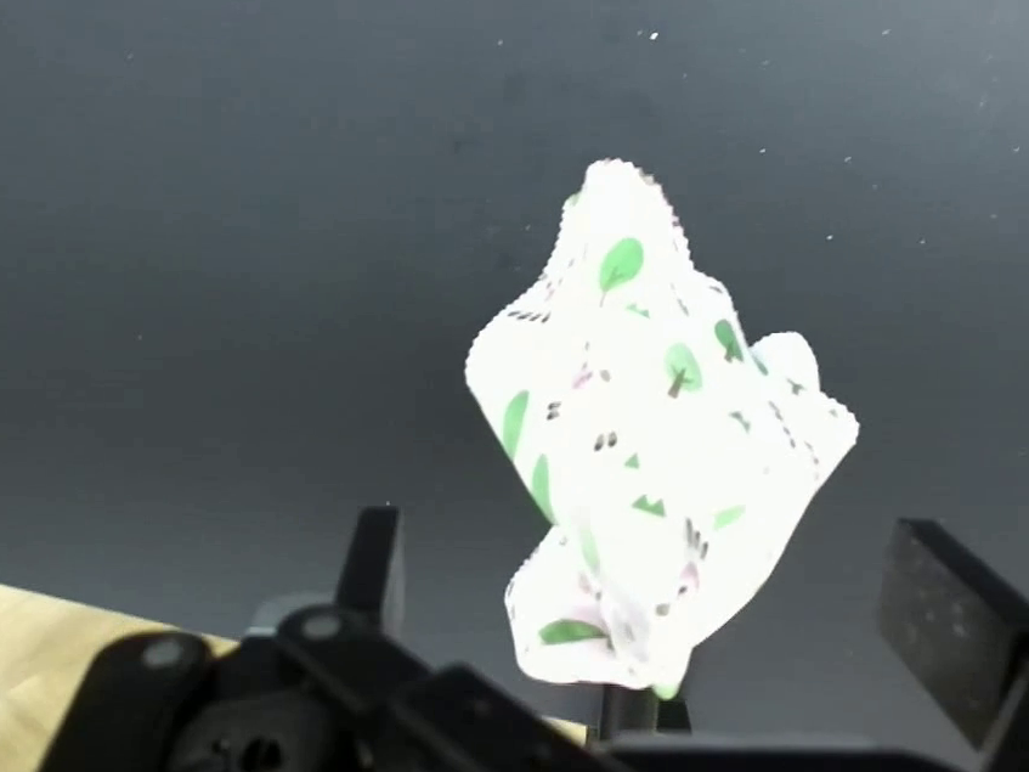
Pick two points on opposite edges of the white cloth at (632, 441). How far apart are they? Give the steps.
Physical size ≈ 11.3 cm
Endpoints: (511, 624), (728, 297)
Apparent size = sqrt((728 - 511)^2 + (624 - 297)^2) = 392 px
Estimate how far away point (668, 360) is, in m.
0.212
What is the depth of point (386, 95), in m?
0.438
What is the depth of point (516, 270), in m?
0.470
